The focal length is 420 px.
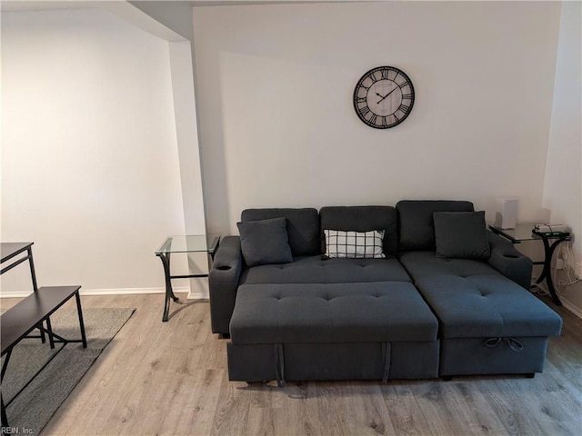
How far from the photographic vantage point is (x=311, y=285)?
9.46 feet

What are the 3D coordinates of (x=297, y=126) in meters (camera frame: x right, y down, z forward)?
(0.06, -0.78, 3.63)

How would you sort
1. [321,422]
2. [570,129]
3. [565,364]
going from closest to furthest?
1. [321,422]
2. [565,364]
3. [570,129]

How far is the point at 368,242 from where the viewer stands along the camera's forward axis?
3393 millimetres

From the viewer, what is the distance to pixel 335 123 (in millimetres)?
3619

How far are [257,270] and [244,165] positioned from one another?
1.00 metres

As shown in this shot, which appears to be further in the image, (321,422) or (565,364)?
(565,364)

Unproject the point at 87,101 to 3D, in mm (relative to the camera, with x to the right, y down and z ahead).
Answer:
(-1699, -977, 3549)

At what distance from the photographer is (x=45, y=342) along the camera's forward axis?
3080mm

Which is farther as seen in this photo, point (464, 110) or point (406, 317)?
point (464, 110)

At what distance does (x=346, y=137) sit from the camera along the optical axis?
364cm

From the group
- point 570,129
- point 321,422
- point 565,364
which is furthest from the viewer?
point 570,129

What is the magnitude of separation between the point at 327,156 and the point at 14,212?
2806 millimetres

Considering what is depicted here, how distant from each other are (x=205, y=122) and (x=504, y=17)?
2.57 metres

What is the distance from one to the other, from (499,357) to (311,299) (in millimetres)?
1162

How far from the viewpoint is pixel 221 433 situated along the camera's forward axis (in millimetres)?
2197

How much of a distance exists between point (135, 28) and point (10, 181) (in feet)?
5.61

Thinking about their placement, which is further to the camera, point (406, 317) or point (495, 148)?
point (495, 148)

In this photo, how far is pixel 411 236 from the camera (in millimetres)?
3484

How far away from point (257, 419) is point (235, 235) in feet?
5.93

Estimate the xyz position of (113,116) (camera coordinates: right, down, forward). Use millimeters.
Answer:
(-1502, -857, 3586)

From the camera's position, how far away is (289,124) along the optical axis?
362 cm

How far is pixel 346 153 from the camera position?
12.1 ft
